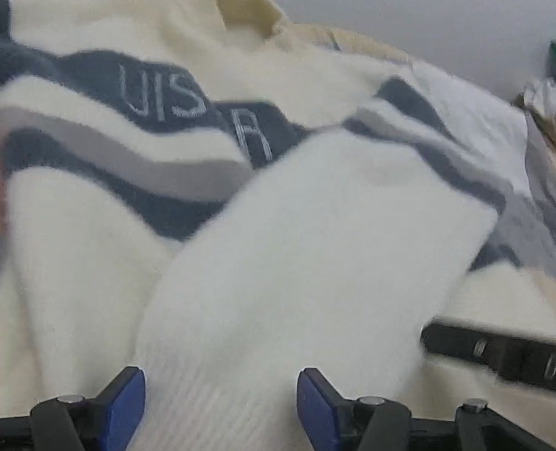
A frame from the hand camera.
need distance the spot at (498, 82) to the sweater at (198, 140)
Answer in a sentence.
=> They're about 1.219 meters apart.
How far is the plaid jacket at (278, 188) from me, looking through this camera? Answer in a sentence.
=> I don't see the plaid jacket anywhere in the frame.
